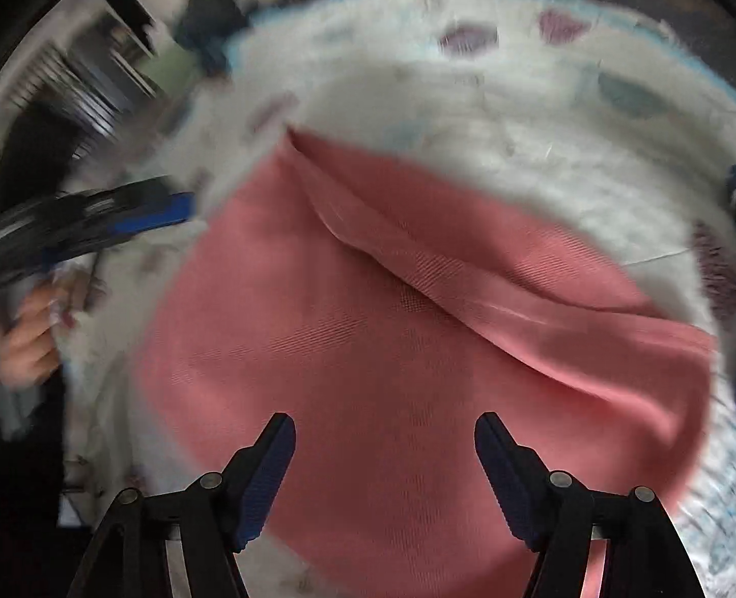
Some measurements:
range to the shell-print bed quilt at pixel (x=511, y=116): 23.2 cm
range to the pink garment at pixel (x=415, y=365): 15.9 cm
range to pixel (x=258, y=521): 6.4 cm
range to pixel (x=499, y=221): 18.7 cm
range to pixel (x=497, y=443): 8.7 cm
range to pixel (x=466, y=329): 16.1 cm
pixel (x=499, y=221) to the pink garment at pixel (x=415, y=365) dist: 10.8 cm
